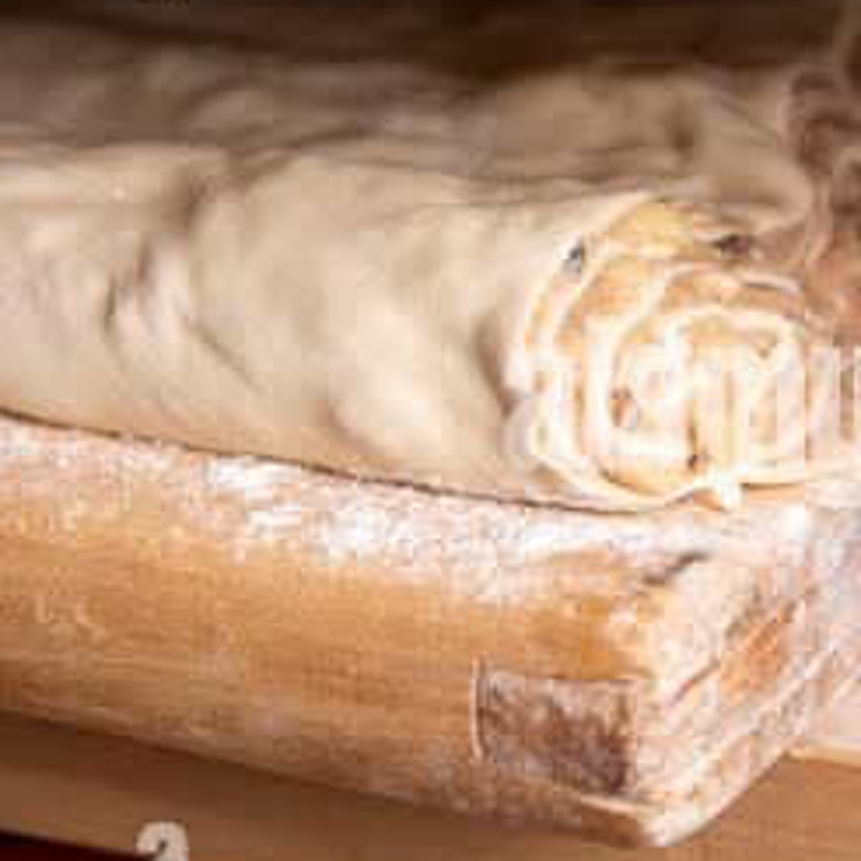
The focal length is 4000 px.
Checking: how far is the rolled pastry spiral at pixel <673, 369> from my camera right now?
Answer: 101.9 cm
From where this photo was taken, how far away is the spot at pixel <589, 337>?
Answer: 100.9 cm
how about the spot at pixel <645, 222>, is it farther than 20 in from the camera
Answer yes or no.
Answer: Yes
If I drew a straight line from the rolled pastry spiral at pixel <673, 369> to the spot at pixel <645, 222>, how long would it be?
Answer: 4.7 cm
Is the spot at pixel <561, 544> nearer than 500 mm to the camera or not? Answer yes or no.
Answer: No
